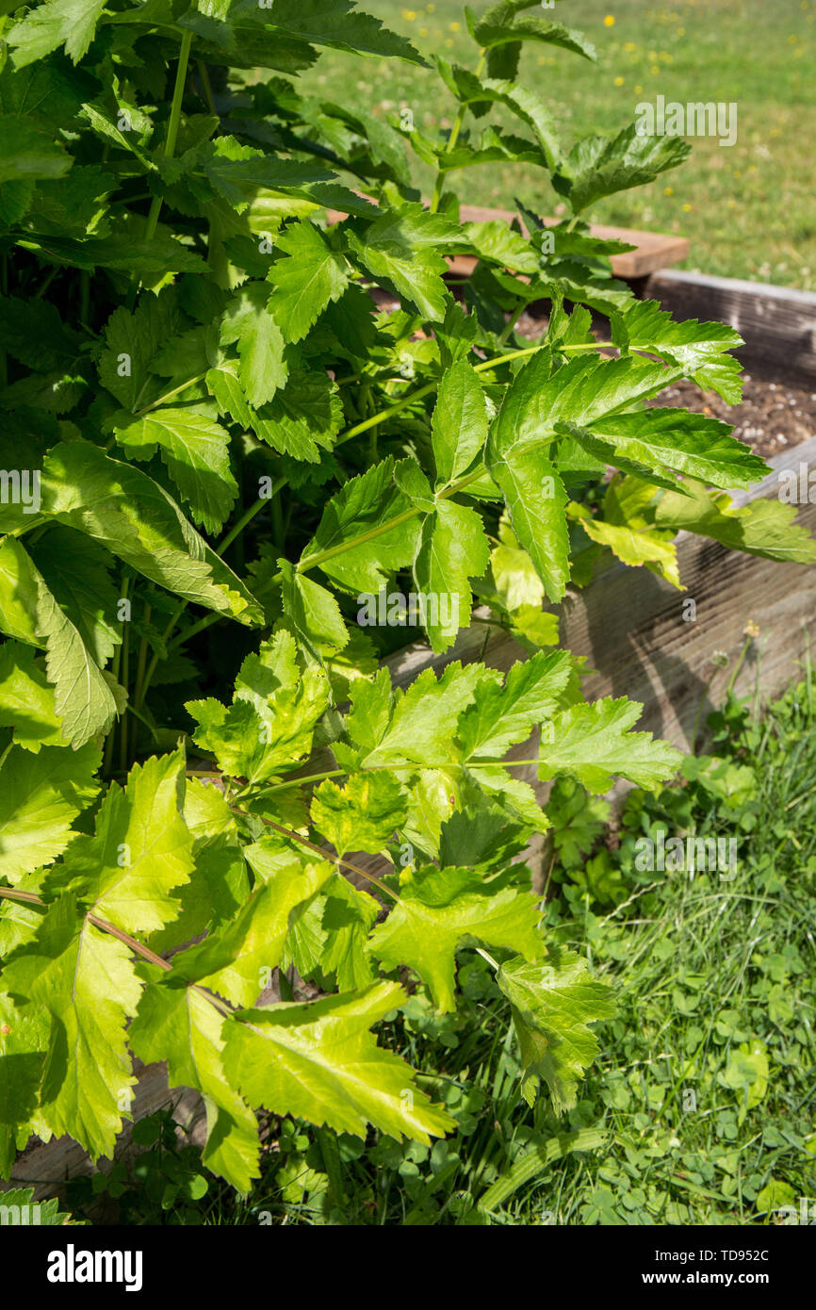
Grasp planning: width of the green leaf located at x=332, y=1067?
(A) 12 centimeters (B) 8 centimeters
B
Length of the green leaf located at x=332, y=1067 (longest side)?
(A) 7 centimeters (B) 12 centimeters
B
